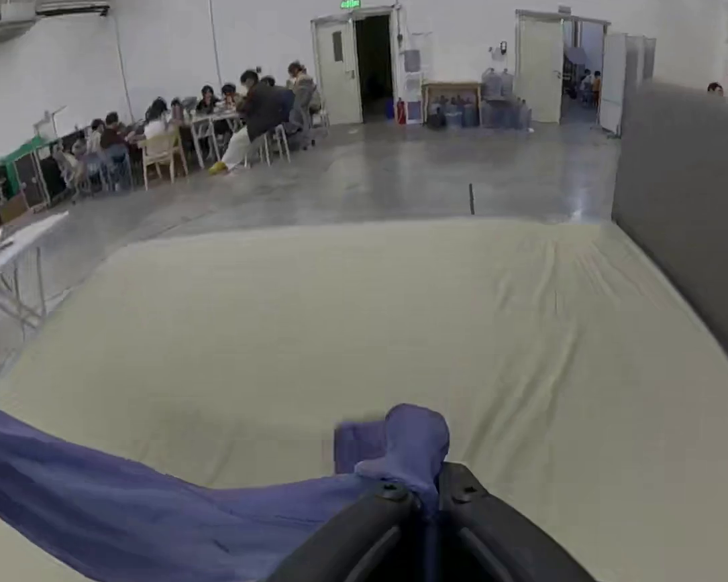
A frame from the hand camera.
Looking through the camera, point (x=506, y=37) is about 539.4 cm away.
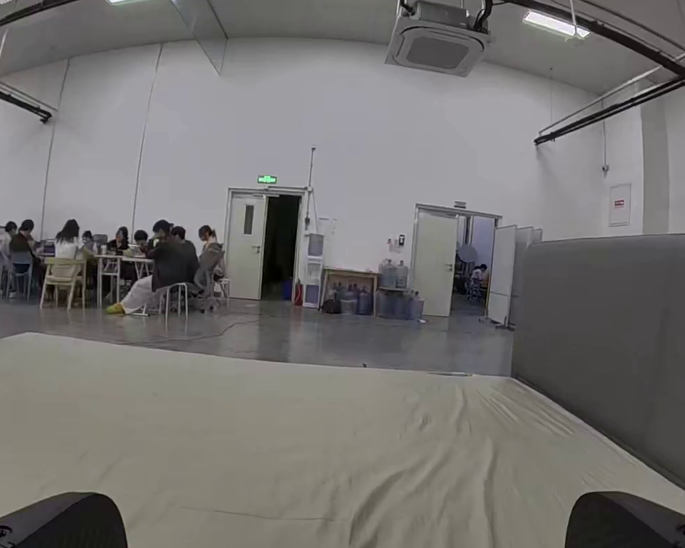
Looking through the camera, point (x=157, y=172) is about 712.0 cm away.
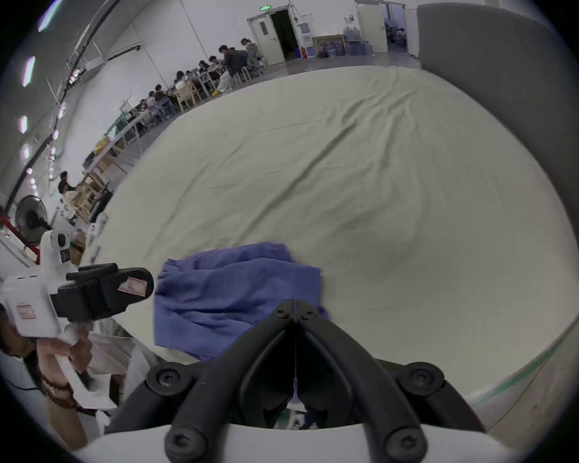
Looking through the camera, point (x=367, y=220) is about 26.0 cm away.
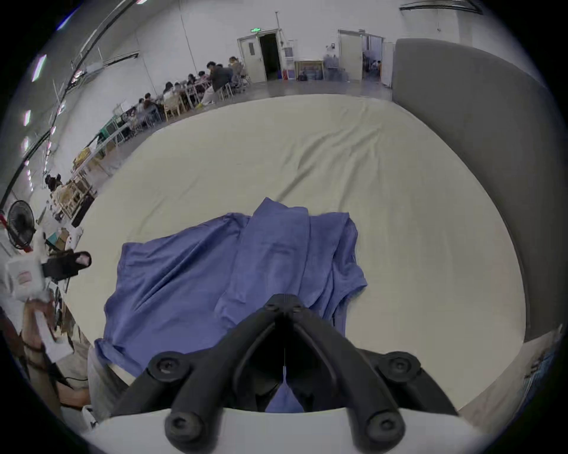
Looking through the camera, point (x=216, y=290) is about 24.4 cm away.
